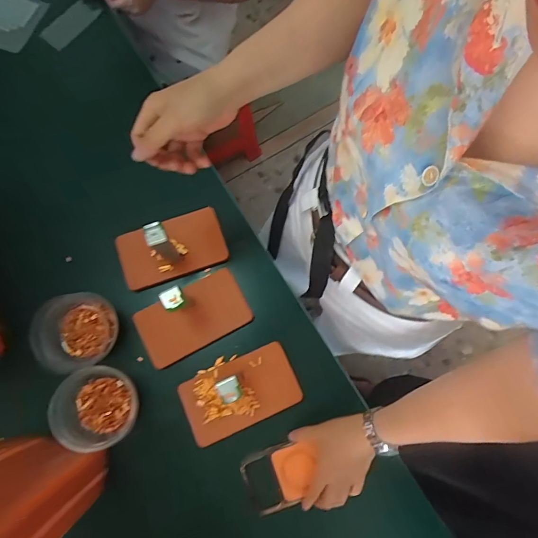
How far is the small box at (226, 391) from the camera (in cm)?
47.9
